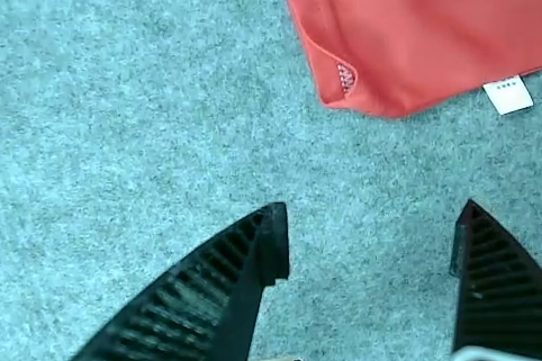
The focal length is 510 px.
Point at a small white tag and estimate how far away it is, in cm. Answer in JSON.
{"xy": [506, 97], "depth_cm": 21.9}
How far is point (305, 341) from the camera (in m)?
0.253
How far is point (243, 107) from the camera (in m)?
0.222
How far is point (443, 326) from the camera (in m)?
0.252
